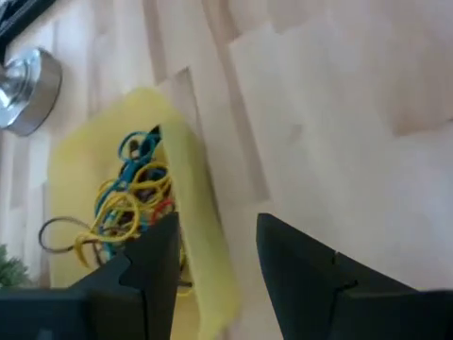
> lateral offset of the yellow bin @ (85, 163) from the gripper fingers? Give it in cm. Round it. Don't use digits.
Eleven centimetres to the left
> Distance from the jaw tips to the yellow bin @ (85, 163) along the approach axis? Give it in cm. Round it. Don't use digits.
Nineteen centimetres
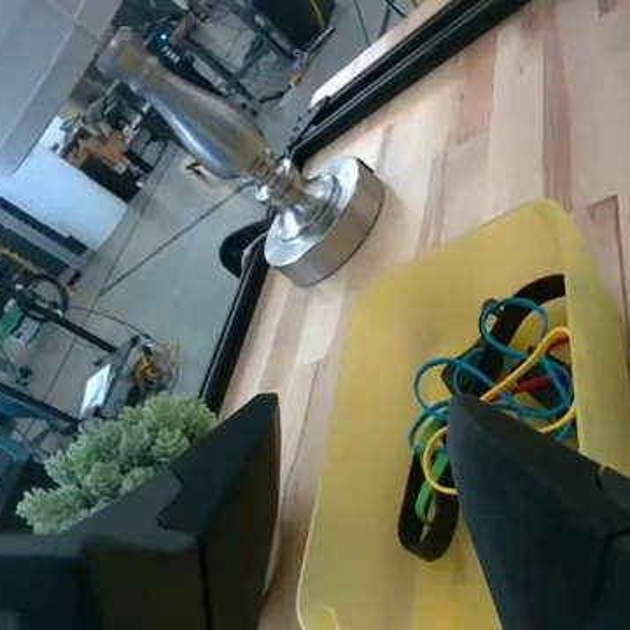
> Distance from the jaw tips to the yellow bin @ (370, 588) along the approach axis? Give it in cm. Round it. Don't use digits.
Ten centimetres
